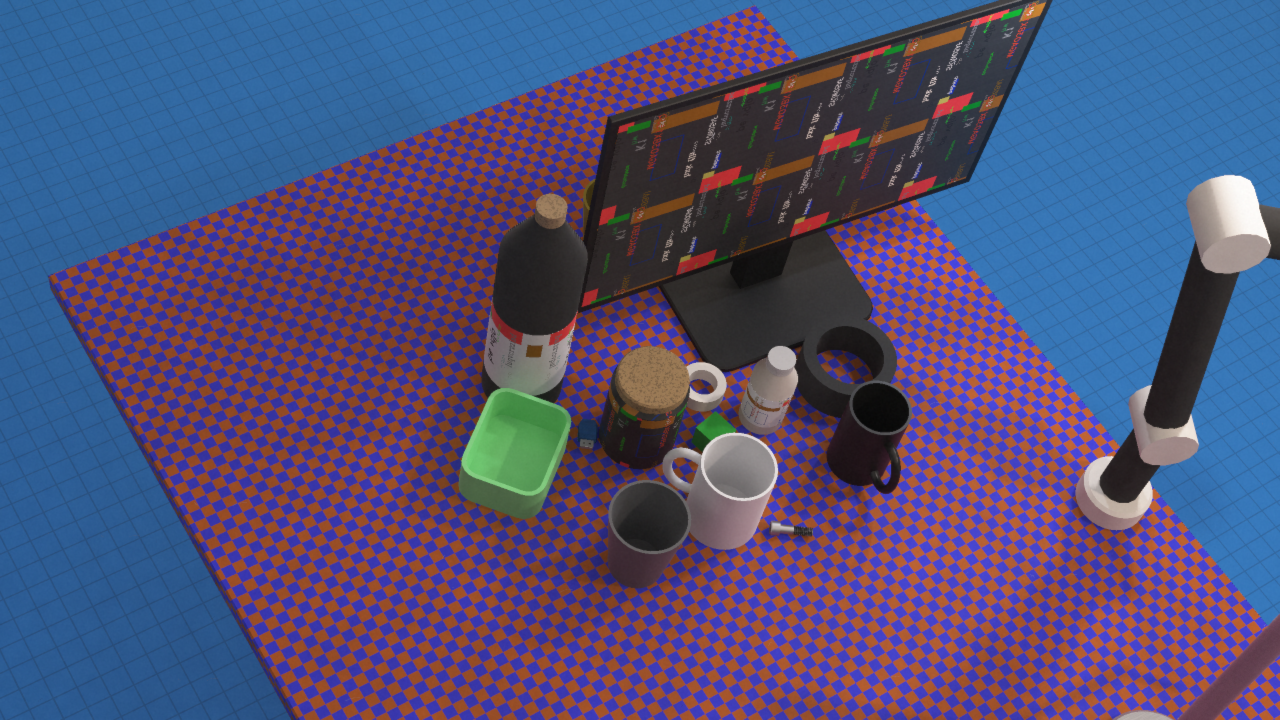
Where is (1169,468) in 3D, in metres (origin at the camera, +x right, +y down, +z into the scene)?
(0.833, 0.171, 3.006)

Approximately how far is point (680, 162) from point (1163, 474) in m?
1.423

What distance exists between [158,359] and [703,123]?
0.643m

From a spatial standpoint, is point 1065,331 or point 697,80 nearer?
point 697,80

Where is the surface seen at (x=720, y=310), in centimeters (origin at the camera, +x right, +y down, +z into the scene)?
(9.1, -5.6, 215.0)

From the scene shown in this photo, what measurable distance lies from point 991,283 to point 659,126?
147.3 cm

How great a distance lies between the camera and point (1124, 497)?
2046mm

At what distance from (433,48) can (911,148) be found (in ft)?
4.565

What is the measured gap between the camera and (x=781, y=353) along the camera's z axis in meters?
2.000

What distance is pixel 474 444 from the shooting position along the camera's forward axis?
197.8cm

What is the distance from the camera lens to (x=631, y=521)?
1.957 metres

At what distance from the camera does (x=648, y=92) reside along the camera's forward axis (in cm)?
232.5

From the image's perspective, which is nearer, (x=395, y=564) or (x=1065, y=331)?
(x=395, y=564)

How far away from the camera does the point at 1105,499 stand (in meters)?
2.056

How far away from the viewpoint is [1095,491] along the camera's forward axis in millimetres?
2060

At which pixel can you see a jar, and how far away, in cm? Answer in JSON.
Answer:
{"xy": [644, 407], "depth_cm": 193.1}

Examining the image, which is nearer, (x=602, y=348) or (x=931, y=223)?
(x=602, y=348)

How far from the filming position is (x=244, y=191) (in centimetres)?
304.1

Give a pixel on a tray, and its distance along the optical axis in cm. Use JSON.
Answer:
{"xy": [514, 453], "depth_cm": 201.9}
